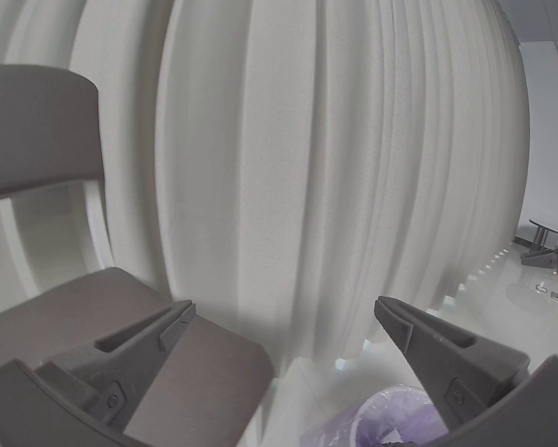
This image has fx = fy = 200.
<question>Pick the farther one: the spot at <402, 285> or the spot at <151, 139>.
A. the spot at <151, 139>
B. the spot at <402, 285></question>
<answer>B.</answer>
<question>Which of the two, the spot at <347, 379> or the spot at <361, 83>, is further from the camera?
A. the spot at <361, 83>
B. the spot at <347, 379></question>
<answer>B.</answer>
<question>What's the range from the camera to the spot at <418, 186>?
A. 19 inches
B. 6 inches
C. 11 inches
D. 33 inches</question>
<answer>A.</answer>
